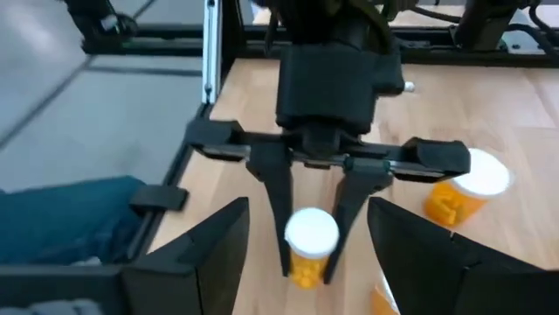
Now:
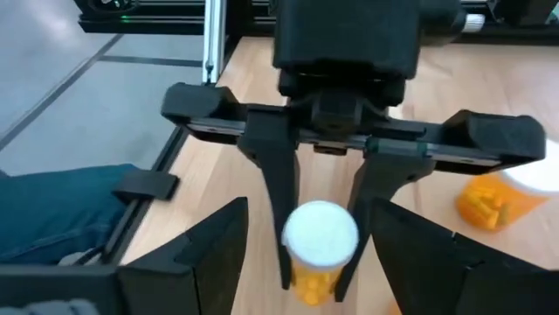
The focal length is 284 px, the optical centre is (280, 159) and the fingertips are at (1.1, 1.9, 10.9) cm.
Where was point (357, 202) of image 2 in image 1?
[338, 208]
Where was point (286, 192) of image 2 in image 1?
[284, 201]
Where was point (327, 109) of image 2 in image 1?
[314, 141]
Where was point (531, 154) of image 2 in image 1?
[460, 169]
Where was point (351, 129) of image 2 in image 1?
[333, 152]
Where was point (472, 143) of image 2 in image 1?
[421, 162]
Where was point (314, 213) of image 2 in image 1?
[306, 217]
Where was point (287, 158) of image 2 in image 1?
[284, 174]
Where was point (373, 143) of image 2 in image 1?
[349, 162]
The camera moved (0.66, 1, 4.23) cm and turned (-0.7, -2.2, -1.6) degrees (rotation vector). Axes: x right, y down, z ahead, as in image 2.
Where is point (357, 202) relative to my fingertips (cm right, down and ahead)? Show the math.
In image 1: (338, 208)
Lens distortion: small
Corrected for the turn = (338, 208) rotated by (0.7, 2.2, 1.6) degrees = (348, 207)
Disparity in x = 348 - 357 = -9 px, too small to triangulate
Depth by eye ≈ 14.0 cm
Right of the camera = (x - centre x) * depth / focal length = (357 - 280) * 14.0 / 284 = 3.8 cm
Down from the camera = (y - centre y) * depth / focal length = (202 - 159) * 14.0 / 284 = 2.1 cm
From the fingertips = (right, down, depth) - fingertips = (3.8, 2.1, 14.0) - (1.1, 1.9, 10.9) = (2.7, 0.2, 3.1) cm
Between the fingers? no
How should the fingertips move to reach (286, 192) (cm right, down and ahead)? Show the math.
In image 1: (284, 201)
Lens distortion: small
Corrected for the turn = (284, 201) rotated by (0.7, 2.2, 1.6) degrees = (294, 198)
Disparity in x = 294 - 286 = 8 px, too small to triangulate
Depth by eye ≈ 14.4 cm
Right of the camera = (x - centre x) * depth / focal length = (286 - 280) * 14.4 / 284 = 0.3 cm
Down from the camera = (y - centre y) * depth / focal length = (192 - 159) * 14.4 / 284 = 1.7 cm
From the fingertips = (right, down, depth) - fingertips = (0.3, 1.7, 14.4) - (1.1, 1.9, 10.9) = (-0.8, -0.2, 3.5) cm
Between the fingers? no
